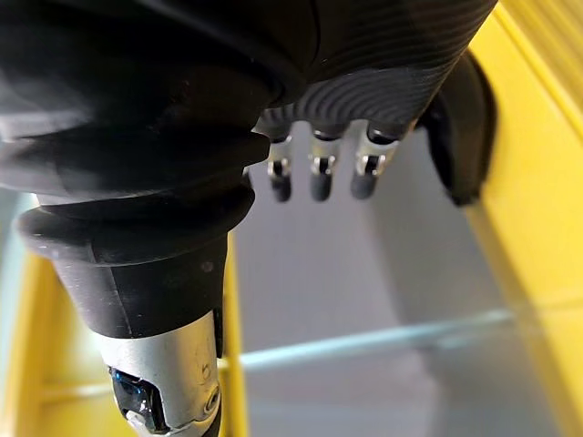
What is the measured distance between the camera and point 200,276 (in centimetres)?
7.2

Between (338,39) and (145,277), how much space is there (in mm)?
73

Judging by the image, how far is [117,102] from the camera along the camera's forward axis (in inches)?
1.72

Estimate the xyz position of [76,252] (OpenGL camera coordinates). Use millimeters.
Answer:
(-42, -4, -55)

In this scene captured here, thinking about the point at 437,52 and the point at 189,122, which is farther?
the point at 437,52

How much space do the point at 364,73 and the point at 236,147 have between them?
0.05 m

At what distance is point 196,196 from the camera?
0.202 feet

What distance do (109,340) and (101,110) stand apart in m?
0.06

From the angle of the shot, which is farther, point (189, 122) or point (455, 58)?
point (455, 58)

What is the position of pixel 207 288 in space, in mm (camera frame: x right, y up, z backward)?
(-21, -16, -75)

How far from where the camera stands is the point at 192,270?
0.07 m

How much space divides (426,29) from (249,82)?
0.05 metres

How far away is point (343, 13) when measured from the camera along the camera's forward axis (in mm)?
63

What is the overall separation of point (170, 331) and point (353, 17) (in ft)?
0.29

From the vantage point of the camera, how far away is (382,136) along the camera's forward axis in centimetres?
13.5

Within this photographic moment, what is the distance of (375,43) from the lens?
2.78 inches

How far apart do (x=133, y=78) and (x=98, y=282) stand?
1.76 inches

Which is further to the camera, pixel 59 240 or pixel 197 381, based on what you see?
pixel 197 381

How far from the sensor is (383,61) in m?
0.08

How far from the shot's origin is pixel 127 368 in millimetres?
74

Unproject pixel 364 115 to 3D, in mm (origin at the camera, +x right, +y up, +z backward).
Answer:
(29, 41, -98)
